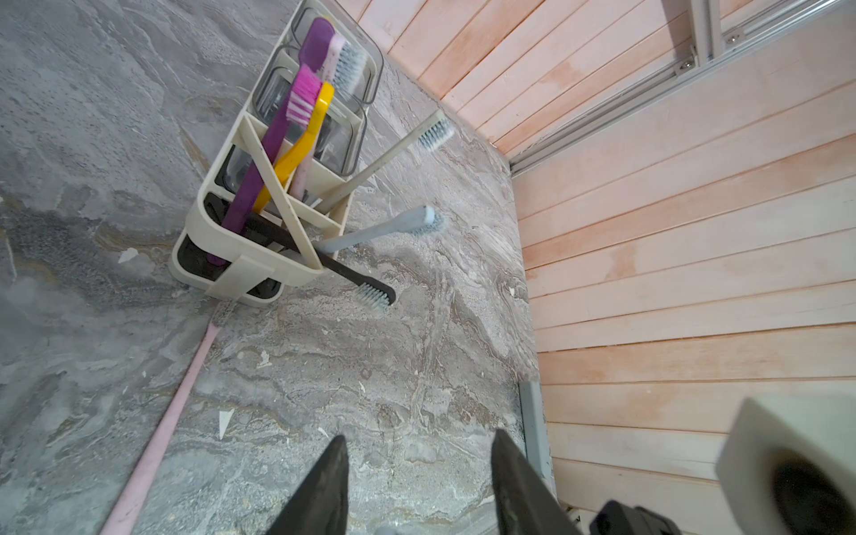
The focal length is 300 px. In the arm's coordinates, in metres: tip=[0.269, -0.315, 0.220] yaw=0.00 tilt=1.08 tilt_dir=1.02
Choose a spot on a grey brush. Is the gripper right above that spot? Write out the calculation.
Grey brush: at (420, 220)
Spot straight below the gripper: (235, 419)
Gap right in the image ≈ 0.012 m
Gap up in the image ≈ 0.086 m
Image right, in the arm's axes = (cos(yaw), sin(yaw)) = (cos(0.00), sin(0.00)) = (1.000, 0.000)
Image up, in the arm's axes = (-sin(yaw), cos(yaw)) = (0.000, 1.000)
Move = gap right · image right + gap up · image up = 0.012 · (1.000, 0.000) + 0.086 · (0.000, 1.000) = (0.012, 0.086) m
Goal = tip + move = (0.269, -0.315) + (0.012, 0.086) = (0.281, -0.229) m
Length of the move = √(0.012² + 0.086²) = 0.087 m
Lined up (within 0.02 m)? 0.087 ≥ 0.02, so no
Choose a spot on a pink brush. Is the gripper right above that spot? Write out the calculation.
Pink brush: at (138, 487)
Spot straight below the gripper: (235, 419)
Gap right in the image ≈ -0.048 m
Gap up in the image ≈ -0.035 m
Image right, in the arm's axes = (cos(yaw), sin(yaw)) = (cos(0.00), sin(0.00)) = (1.000, 0.000)
Image up, in the arm's axes = (-sin(yaw), cos(yaw)) = (0.000, 1.000)
Move = gap right · image right + gap up · image up = -0.048 · (1.000, 0.000) + (-0.035) · (0.000, 1.000) = (-0.048, -0.035) m
Goal = tip + move = (0.269, -0.315) + (-0.048, -0.035) = (0.221, -0.350) m
Length of the move = √((-0.048)² + (-0.035)²) = 0.059 m
Lined up (within 0.02 m)? 0.059 ≥ 0.02, so no
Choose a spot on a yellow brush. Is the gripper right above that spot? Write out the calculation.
Yellow brush: at (290, 160)
Spot straight below the gripper: (235, 419)
Gap right in the image ≈ -0.034 m, ignoring height (the point only appears right of the landing spot because of the viewpoint)
Gap up in the image ≈ 0.127 m
Image right, in the arm's axes = (cos(yaw), sin(yaw)) = (cos(0.00), sin(0.00)) = (1.000, 0.000)
Image up, in the arm's axes = (-sin(yaw), cos(yaw)) = (0.000, 1.000)
Move = gap right · image right + gap up · image up = -0.034 · (1.000, 0.000) + 0.127 · (0.000, 1.000) = (-0.034, 0.127) m
Goal = tip + move = (0.269, -0.315) + (-0.034, 0.127) = (0.235, -0.188) m
Length of the move = √((-0.034)² + 0.127²) = 0.131 m
Lined up (within 0.02 m)? 0.131 ≥ 0.02, so no
